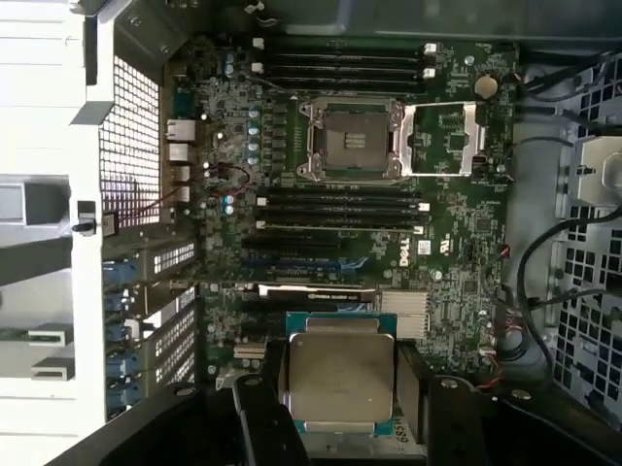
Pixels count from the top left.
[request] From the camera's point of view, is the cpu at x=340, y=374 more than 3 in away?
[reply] yes
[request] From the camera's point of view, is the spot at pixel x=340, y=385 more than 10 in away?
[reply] no
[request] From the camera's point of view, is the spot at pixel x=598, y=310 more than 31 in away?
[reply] no
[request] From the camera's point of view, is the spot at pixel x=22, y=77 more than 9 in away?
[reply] yes
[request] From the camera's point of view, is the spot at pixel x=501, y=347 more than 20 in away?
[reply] no
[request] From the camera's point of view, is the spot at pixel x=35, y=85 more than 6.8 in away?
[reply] yes
